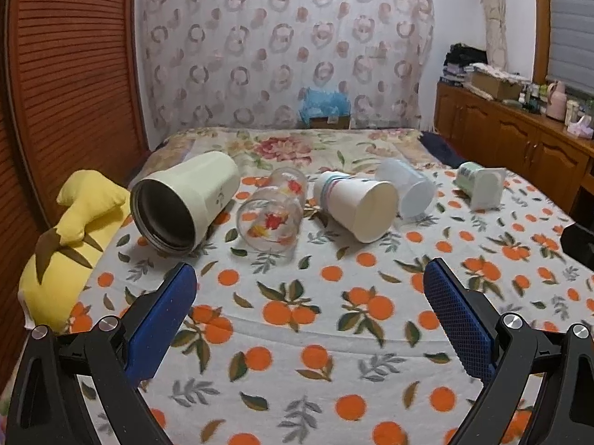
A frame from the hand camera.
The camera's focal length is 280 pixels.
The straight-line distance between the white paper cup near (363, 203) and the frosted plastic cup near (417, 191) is 3.7 in.
